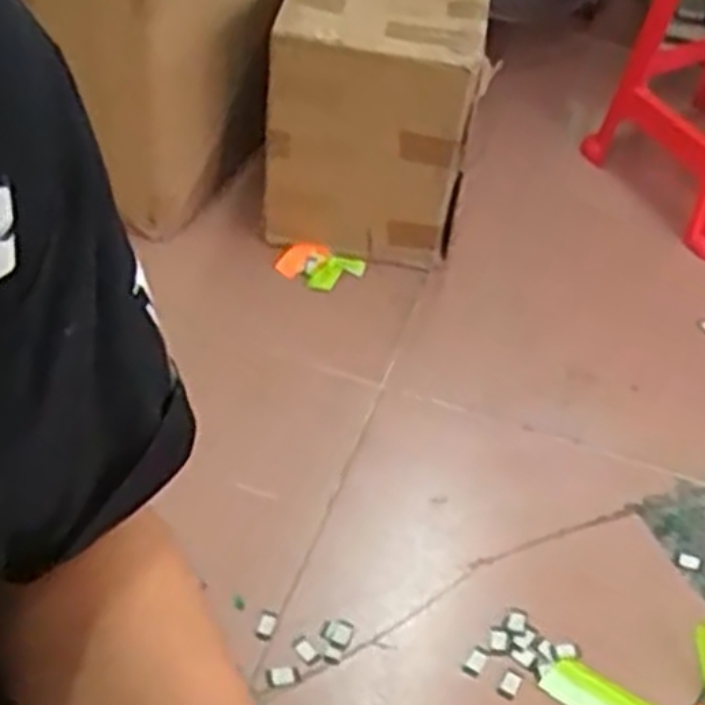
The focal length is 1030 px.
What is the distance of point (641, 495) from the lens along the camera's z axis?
1.473 meters

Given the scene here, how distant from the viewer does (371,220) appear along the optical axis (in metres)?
1.705

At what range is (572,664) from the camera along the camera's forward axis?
4.209ft

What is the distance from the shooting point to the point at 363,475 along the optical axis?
144.6 cm

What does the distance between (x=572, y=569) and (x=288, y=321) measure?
611 millimetres

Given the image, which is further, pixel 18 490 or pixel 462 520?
pixel 462 520

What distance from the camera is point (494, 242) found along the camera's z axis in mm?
1805

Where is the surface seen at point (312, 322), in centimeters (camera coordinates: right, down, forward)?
(-6.5, -4.9, 169.9)

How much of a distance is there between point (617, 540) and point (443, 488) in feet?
0.814

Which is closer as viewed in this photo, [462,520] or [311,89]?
[462,520]

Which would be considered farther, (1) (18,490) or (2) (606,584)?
(2) (606,584)

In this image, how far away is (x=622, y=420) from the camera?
5.113ft

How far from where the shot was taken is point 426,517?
141.1cm

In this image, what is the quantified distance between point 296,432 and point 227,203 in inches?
19.10

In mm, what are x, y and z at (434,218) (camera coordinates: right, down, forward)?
(132, -216, 1659)

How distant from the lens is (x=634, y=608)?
1336 mm

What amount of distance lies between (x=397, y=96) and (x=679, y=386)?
0.630 metres

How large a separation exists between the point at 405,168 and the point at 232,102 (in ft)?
1.091

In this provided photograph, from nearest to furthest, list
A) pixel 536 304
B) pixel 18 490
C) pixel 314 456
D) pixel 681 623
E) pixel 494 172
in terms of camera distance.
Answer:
pixel 18 490
pixel 681 623
pixel 314 456
pixel 536 304
pixel 494 172

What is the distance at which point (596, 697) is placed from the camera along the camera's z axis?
1256 millimetres

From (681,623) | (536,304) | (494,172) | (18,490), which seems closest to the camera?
(18,490)

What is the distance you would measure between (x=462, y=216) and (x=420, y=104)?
1.014ft

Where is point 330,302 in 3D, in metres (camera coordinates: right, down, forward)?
(-0.036, -0.085, 1.729)
